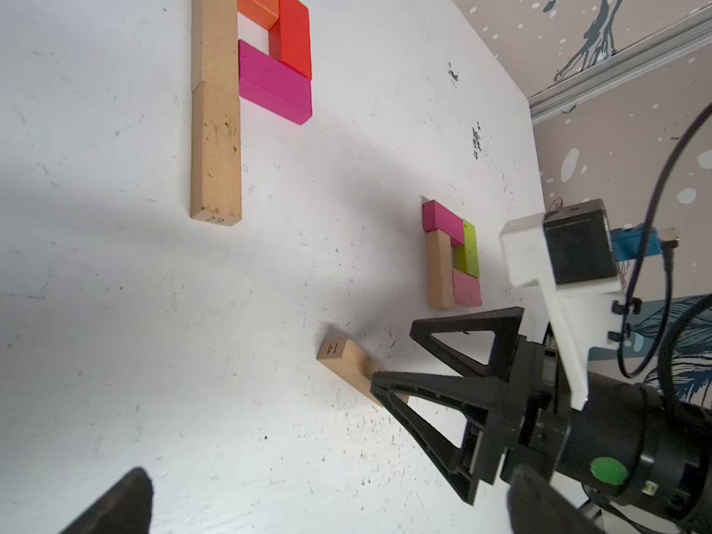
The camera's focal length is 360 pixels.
I'd like to know which is nearer the camera: the pink block near (273, 85) or the magenta block near (468, 285).
(A) the magenta block (B) the pink block
-> B
The pink block near (273, 85) width?
(A) 3.4 cm (B) 1.7 cm
-> A
What depth does the camera see the lime-green block near (464, 253) at?
(A) 23.8 cm (B) 40.6 cm (C) 69.2 cm (D) 118.0 cm
-> B
